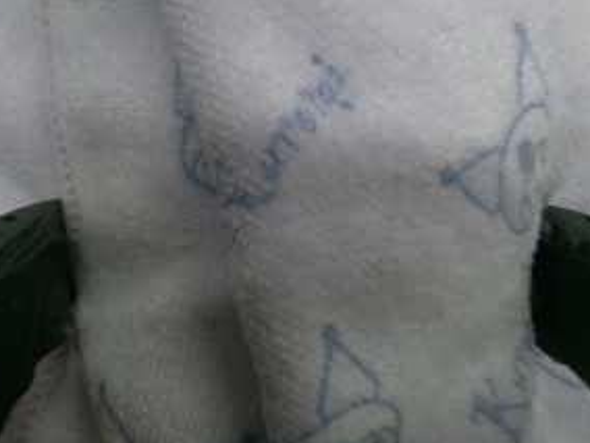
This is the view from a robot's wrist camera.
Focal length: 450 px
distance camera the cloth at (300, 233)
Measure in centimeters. 7.1 centimeters
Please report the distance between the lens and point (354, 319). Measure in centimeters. 7.3 centimeters
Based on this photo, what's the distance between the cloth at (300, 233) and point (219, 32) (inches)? 1.3 inches
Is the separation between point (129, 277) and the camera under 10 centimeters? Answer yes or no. yes
